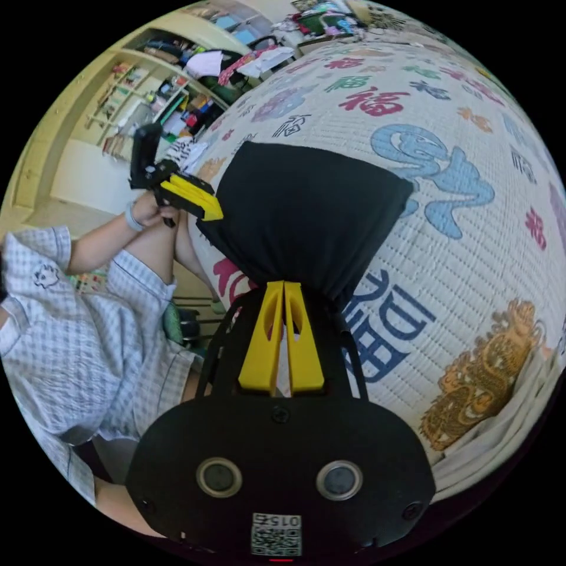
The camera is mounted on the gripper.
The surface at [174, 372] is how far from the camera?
Approximately 24.1 centimetres
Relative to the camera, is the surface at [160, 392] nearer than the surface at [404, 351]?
No
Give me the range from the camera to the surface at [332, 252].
Approximately 14.3 centimetres
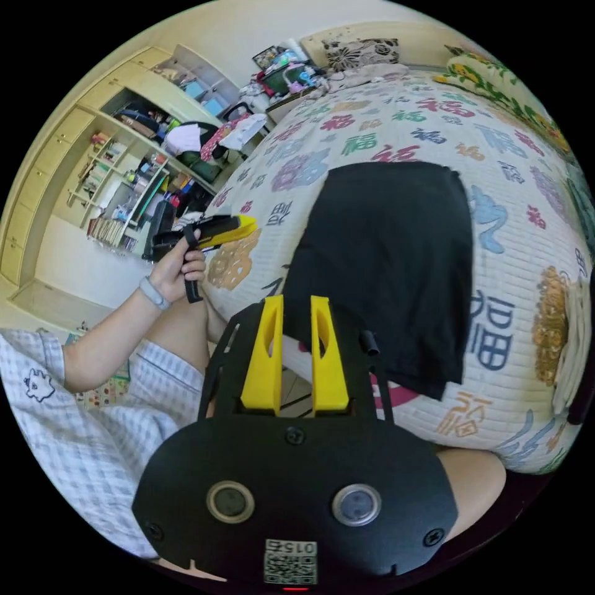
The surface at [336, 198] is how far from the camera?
Approximately 24.7 centimetres
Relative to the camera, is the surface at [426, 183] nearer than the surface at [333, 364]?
No
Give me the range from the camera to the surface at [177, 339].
Approximately 31.4 centimetres
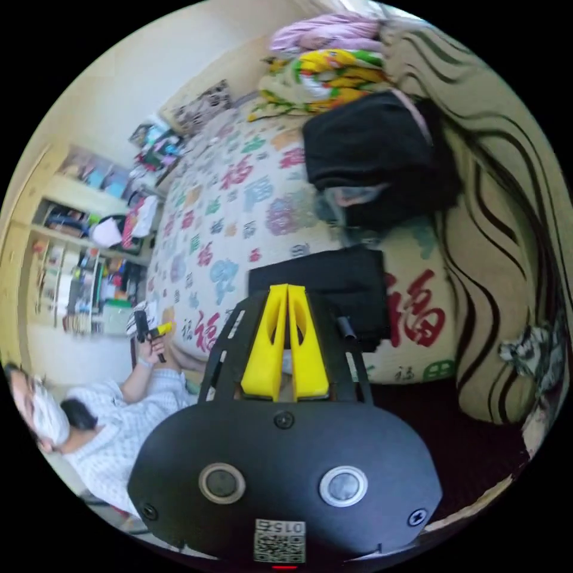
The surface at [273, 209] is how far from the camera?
Approximately 49.8 centimetres
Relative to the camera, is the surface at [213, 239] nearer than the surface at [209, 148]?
Yes
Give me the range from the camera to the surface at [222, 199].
Approximately 63.9 centimetres
